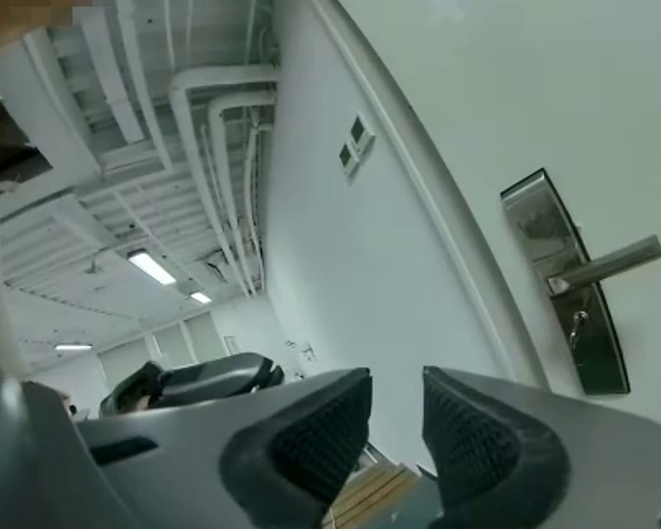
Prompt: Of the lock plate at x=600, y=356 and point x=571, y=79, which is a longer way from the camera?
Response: the lock plate at x=600, y=356

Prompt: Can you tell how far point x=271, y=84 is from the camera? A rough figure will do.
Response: 113 centimetres

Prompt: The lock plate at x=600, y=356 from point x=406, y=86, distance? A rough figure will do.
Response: 53 centimetres

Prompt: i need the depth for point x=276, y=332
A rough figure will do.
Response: 500 centimetres

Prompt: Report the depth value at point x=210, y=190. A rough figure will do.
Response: 176 centimetres

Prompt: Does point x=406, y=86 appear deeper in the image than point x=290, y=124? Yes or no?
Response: no

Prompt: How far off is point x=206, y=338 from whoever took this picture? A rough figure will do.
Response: 492 centimetres

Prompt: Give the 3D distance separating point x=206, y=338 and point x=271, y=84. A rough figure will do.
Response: 498 centimetres

